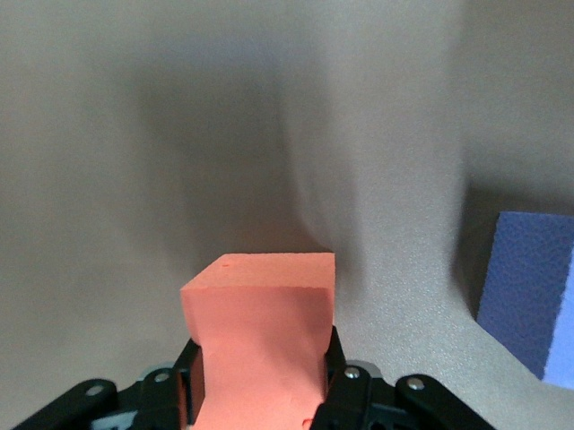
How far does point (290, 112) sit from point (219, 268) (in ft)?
0.294

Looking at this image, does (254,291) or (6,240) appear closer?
(254,291)

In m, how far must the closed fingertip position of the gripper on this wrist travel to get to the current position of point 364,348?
0.057

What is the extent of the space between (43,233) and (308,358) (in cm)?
17.8

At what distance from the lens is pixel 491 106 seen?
17.4cm

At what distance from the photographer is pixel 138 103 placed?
0.644ft

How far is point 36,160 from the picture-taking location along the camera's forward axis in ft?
0.672

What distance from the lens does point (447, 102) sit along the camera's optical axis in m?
0.176

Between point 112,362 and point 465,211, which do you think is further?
point 112,362

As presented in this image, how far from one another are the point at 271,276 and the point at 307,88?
10.3cm

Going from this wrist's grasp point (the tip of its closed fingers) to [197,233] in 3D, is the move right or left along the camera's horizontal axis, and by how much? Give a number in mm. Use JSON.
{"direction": "left", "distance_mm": 40}

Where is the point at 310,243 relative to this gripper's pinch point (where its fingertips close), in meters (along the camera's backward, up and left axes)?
(-0.023, 0.045, -0.023)

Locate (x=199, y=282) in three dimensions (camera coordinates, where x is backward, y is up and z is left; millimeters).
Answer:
(-139, -26, 36)

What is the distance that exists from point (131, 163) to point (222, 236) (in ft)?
0.223

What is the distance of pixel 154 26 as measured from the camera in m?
0.194

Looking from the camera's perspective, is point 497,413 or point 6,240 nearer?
point 497,413

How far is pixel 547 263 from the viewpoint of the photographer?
0.420 feet

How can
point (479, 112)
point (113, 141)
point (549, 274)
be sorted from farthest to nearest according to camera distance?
point (113, 141), point (479, 112), point (549, 274)

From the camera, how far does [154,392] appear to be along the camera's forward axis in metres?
0.105

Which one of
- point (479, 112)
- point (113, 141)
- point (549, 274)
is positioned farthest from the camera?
point (113, 141)

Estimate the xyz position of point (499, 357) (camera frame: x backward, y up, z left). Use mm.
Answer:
(-177, -73, -108)

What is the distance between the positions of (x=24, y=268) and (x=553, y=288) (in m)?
0.269

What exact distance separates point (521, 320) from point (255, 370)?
0.108 meters

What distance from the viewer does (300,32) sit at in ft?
0.602

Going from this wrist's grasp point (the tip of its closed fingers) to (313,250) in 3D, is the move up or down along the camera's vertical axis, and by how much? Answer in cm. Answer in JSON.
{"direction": "up", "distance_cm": 4.1}

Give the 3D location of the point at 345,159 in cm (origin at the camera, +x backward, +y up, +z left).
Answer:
(-18.3, 3.0, -3.0)

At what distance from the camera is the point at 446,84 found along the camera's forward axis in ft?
0.577
